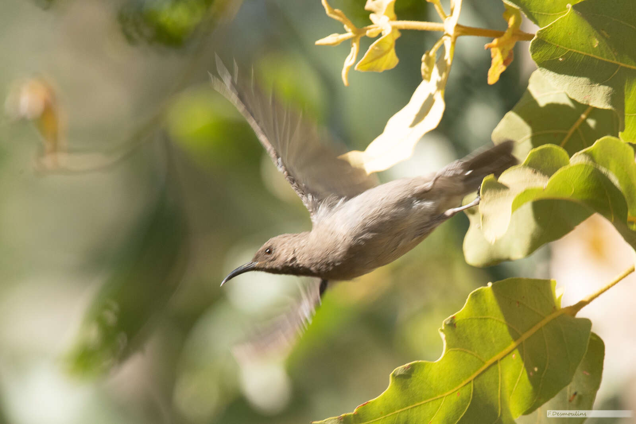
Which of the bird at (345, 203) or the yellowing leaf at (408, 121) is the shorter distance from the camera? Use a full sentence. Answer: Comparing how far the bird at (345, 203) and the yellowing leaf at (408, 121) are from the camera, the nearer is the yellowing leaf.
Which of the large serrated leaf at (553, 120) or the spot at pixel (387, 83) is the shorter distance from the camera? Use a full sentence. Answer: Comparing how far the large serrated leaf at (553, 120) and the spot at pixel (387, 83) are from the camera, the nearer is the large serrated leaf at (553, 120).
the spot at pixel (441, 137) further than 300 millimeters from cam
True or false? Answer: True
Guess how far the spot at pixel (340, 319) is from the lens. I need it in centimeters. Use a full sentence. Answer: The depth of the spot at pixel (340, 319) is 58.4 centimeters.
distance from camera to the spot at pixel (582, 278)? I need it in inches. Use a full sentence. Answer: The spot at pixel (582, 278) lies at roughly 21.7 inches from the camera.
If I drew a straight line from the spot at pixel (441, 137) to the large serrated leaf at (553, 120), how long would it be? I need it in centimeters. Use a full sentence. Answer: The 3D distance between the spot at pixel (441, 137) and the large serrated leaf at (553, 120) comes to 15.2 centimeters.
